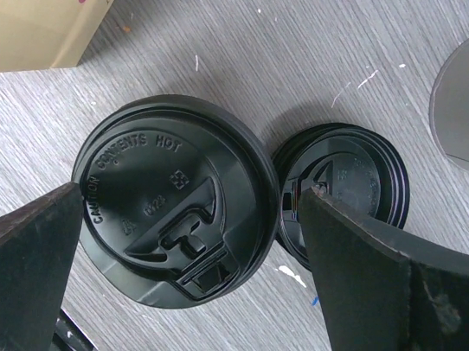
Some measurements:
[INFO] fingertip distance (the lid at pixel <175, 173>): 0.4 inches
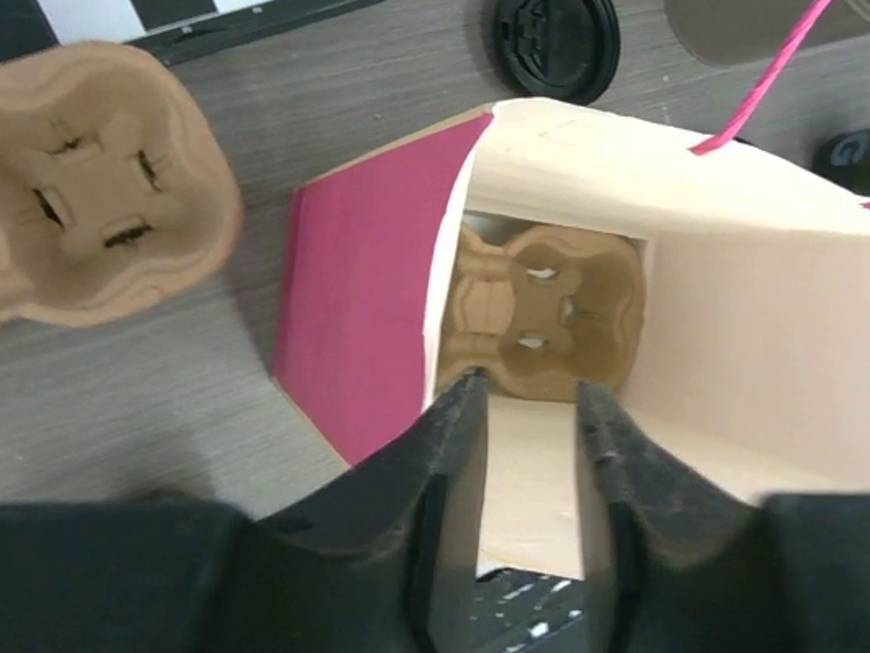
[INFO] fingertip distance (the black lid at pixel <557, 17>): 14.2 inches
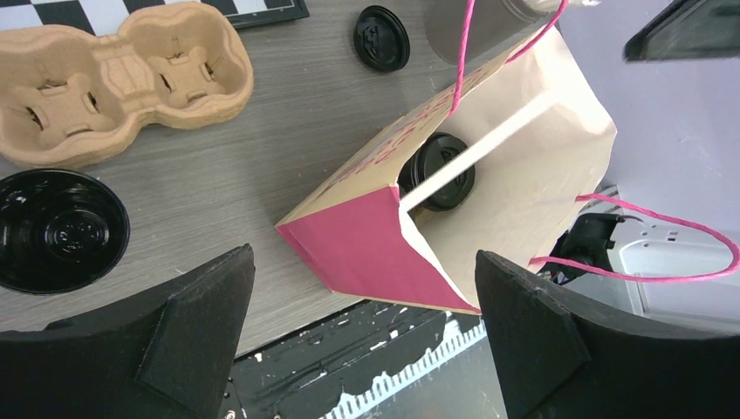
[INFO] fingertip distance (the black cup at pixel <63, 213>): 12.5 inches
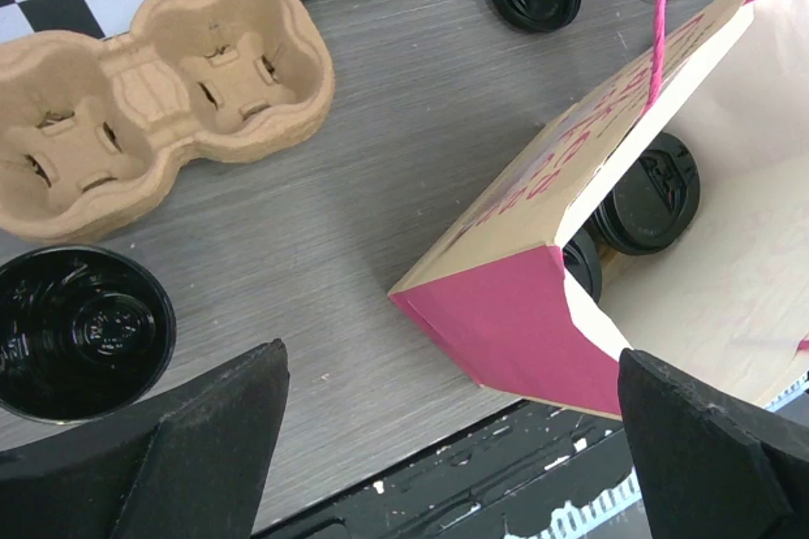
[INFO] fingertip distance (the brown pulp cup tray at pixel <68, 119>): 13.0 inches
